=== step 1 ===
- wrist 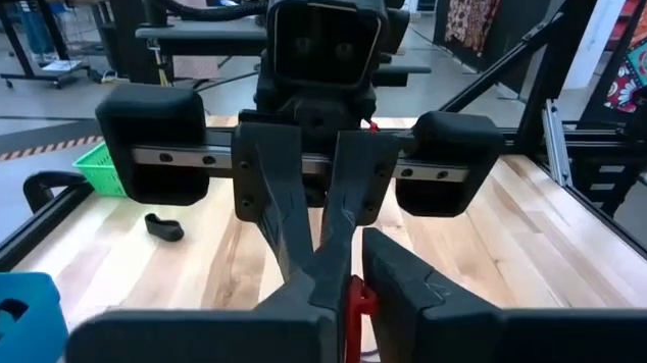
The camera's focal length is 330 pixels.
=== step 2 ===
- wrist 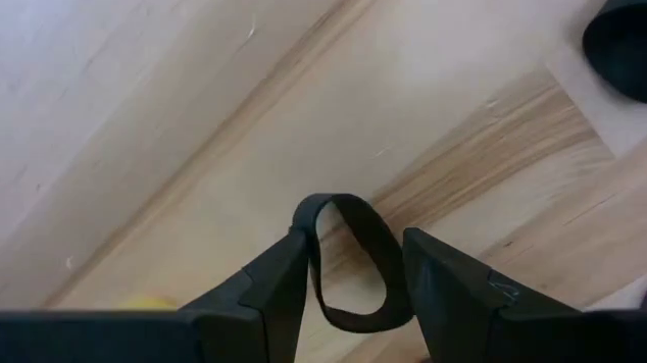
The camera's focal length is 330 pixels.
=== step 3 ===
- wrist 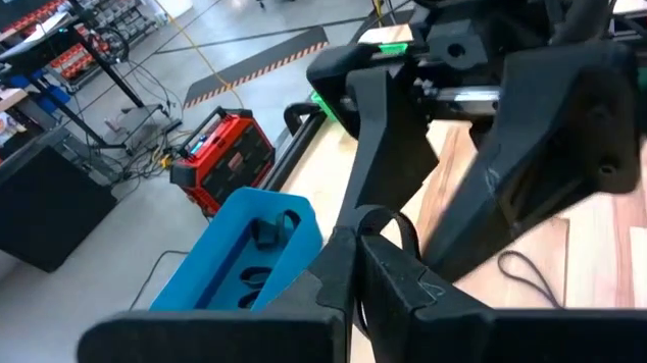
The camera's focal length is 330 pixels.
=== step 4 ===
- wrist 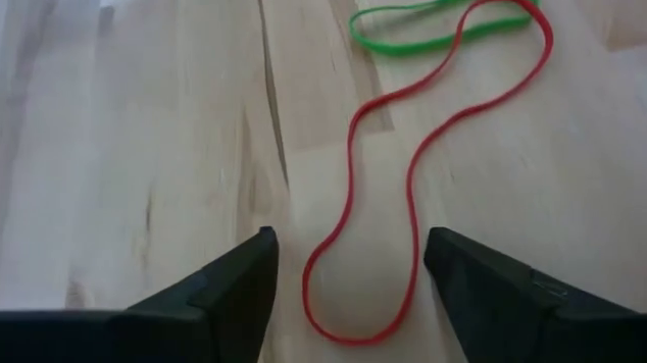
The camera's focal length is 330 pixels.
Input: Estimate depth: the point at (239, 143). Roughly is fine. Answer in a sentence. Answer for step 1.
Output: Looking through the camera, the point at (239, 143) is about 5 inches away.
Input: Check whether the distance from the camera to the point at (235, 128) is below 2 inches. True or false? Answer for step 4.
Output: false
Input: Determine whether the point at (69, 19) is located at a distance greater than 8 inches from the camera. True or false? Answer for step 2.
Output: false
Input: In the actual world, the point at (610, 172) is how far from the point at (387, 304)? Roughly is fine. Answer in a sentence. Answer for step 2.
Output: Measured in 3D, the distance from the point at (610, 172) to the point at (387, 304) is 4 inches.
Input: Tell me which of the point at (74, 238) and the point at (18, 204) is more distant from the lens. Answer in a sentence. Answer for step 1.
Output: Comparing the point at (18, 204) and the point at (74, 238), the more distant object is the point at (18, 204).
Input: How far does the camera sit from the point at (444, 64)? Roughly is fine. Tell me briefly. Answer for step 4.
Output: The depth of the point at (444, 64) is 5 inches.
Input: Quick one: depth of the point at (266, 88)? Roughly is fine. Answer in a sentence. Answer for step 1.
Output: The point at (266, 88) has a depth from the camera of 6 inches.
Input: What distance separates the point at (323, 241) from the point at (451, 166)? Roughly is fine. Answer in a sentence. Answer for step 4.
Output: The 3D distance between the point at (323, 241) and the point at (451, 166) comes to 2 inches.
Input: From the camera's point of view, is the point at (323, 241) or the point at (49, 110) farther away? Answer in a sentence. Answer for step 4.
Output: Of the point at (49, 110) and the point at (323, 241), the more remote from the camera is the point at (49, 110).
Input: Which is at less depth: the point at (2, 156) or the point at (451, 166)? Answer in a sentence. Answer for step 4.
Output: Of the point at (2, 156) and the point at (451, 166), the lower depth value goes to the point at (451, 166).
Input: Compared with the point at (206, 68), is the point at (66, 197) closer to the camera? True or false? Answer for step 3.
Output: true
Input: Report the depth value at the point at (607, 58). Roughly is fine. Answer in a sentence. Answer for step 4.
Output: In camera coordinates, the point at (607, 58) has a depth of 5 inches.
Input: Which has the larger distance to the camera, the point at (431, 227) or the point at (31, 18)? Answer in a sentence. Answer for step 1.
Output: Between the point at (431, 227) and the point at (31, 18), the greater distance from the camera belongs to the point at (31, 18).
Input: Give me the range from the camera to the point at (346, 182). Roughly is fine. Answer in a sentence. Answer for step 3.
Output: The point at (346, 182) appears at a camera distance of 18 inches.
